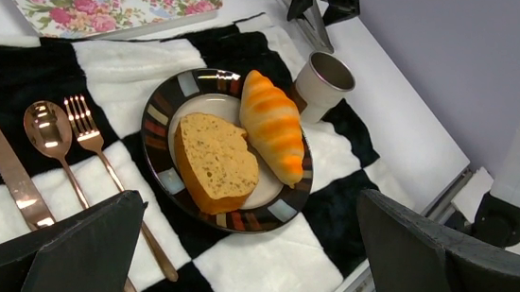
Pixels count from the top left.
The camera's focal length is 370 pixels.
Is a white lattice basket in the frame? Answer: no
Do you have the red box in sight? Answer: no
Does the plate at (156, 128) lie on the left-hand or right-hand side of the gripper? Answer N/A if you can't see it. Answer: left
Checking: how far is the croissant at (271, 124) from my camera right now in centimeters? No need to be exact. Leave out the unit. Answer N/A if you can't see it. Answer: 44
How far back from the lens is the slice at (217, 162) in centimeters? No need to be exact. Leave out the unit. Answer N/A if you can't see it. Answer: 40
